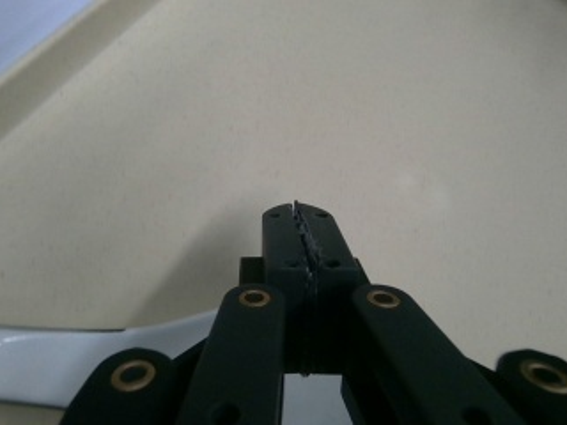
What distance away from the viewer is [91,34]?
0.13 metres

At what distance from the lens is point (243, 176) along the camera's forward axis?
5.24 inches

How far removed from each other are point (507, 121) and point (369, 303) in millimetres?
162

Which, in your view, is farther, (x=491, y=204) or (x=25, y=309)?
(x=491, y=204)

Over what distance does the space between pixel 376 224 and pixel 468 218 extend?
0.140ft

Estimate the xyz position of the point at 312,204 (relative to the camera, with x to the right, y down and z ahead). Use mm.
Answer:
(10, -3, 138)

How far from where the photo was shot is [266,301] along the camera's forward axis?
0.229 ft

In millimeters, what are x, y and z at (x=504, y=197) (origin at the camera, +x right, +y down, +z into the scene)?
(93, -6, 169)

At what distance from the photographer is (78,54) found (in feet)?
0.41

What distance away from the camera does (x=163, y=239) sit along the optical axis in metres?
0.12

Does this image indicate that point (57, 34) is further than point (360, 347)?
Yes

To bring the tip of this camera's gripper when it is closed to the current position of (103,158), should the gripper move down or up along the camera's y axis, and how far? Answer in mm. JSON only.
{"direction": "up", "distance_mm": 25}

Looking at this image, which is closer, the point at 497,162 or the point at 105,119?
the point at 105,119

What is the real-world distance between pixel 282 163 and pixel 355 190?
0.03 metres

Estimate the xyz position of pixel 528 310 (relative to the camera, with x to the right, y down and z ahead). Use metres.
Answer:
(0.092, 0.037, 0.149)

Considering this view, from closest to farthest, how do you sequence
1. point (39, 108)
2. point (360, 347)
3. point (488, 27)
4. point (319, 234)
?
point (360, 347), point (319, 234), point (39, 108), point (488, 27)

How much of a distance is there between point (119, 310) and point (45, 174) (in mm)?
48

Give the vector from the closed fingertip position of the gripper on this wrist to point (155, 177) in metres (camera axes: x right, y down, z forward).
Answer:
(-0.044, -0.019, 0.009)

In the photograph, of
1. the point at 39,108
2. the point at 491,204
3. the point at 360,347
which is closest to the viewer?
the point at 360,347

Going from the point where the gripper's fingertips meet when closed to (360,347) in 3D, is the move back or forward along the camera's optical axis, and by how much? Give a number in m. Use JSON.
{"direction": "back", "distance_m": 0.046}

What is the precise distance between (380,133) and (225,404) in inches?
5.31

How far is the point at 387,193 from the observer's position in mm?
150

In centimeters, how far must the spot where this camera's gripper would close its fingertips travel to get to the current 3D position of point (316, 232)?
2.5

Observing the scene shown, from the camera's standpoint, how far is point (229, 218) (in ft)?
0.41

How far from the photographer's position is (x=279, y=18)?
16.9cm

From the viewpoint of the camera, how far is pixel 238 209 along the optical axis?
5.02 inches

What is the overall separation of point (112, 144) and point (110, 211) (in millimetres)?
24
